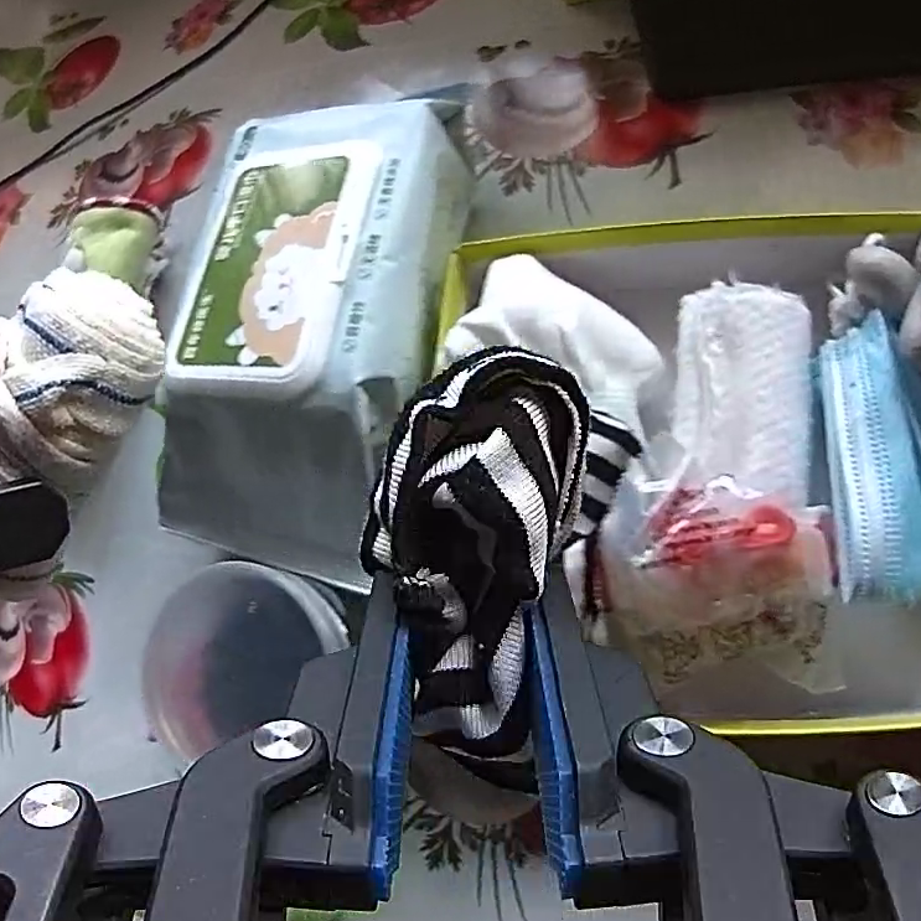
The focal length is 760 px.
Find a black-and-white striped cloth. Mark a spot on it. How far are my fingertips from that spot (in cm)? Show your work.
Where the fingertips would meet: at (467, 604), depth ≈ 12.9 cm
Black-and-white striped cloth: at (500, 466), depth ≈ 10.5 cm
Ahead = object depth - fingertip depth = 10.5 - 12.9 = -2.4 cm
Right of the fingertips ≈ 0.4 cm
Down from the fingertips ≈ -2.6 cm
Total distance = sqrt(ahead^2 + right^2 + down^2) = sqrt((-2.4)^2 + 0.4^2 + (-2.6)^2) = 3.6 cm
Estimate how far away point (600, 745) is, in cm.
7.8
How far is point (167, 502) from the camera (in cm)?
26.6
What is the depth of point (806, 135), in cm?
27.2
